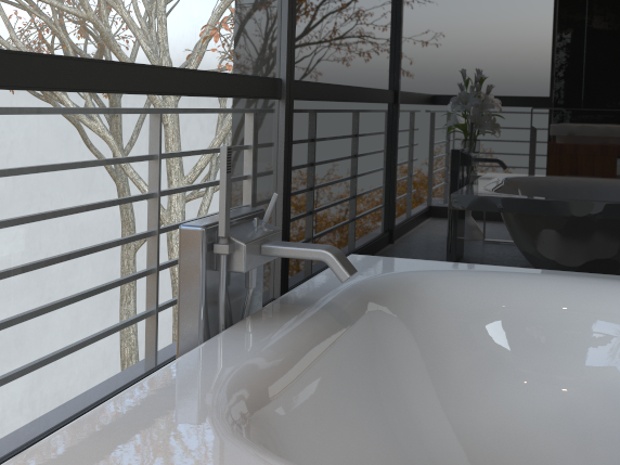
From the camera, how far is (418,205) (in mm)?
4176

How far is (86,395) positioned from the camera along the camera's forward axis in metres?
4.74

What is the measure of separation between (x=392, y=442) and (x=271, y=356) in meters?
0.57

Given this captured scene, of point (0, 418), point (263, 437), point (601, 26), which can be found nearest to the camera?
point (263, 437)

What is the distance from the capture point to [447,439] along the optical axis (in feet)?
8.34

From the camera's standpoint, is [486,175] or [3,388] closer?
[3,388]

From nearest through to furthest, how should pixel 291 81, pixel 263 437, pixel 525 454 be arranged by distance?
pixel 263 437 < pixel 525 454 < pixel 291 81

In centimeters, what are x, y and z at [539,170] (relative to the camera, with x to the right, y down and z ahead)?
(93, -26, 403)

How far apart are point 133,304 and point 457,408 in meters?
15.2

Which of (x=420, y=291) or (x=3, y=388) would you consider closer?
(x=420, y=291)

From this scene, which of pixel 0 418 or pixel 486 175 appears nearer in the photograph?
pixel 0 418

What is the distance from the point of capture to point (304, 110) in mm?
4262

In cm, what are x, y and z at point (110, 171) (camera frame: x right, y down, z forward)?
(-360, -109, 1707)

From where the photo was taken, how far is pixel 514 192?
4063 millimetres

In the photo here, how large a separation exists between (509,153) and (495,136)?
3.6 inches

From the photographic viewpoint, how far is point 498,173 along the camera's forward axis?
407cm

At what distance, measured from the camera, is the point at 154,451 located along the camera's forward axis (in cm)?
129

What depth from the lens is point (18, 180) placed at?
3.15 m

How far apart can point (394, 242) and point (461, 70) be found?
783 mm

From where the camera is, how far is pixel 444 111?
4097 millimetres

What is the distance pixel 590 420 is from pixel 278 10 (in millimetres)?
5405

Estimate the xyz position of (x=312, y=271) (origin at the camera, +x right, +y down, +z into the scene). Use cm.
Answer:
(1, 17, 434)

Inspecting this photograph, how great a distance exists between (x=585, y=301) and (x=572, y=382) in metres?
0.22
